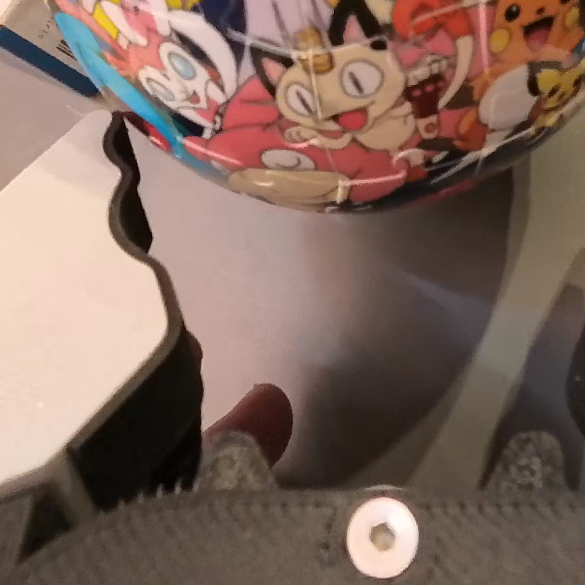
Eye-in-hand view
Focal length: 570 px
Q: What distance is point (285, 575) from the camera at? Measure in mm.
A: approx. 55 mm
Q: point (87, 528) further from lens than point (290, 151)
A: no
Q: I'd like the distance from the camera to point (16, 515). Measure in mm.
A: approx. 67 mm
Q: Point (513, 220) is how far from the camera? Measure in mm.
A: approx. 160 mm
Q: How far are point (290, 151) and point (285, 575) from each other? Measure in mm.
A: approx. 54 mm
